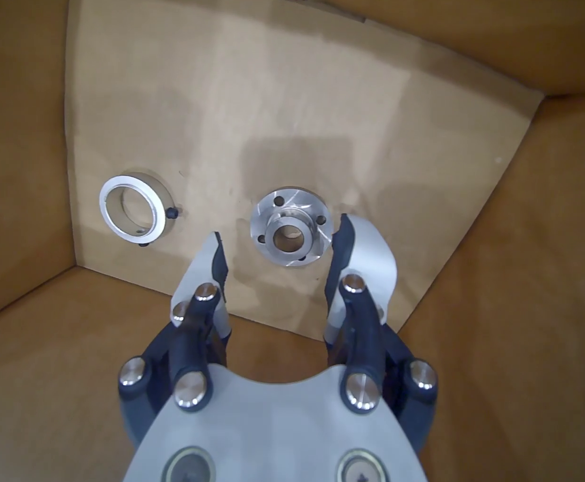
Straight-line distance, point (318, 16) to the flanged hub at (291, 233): 12.5 cm.
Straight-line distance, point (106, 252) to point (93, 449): 13.9 cm.
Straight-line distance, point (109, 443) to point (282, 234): 14.5 cm.
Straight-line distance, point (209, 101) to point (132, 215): 10.2 cm.
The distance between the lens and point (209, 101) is 13.0 cm.
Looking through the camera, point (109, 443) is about 9.8 cm away.
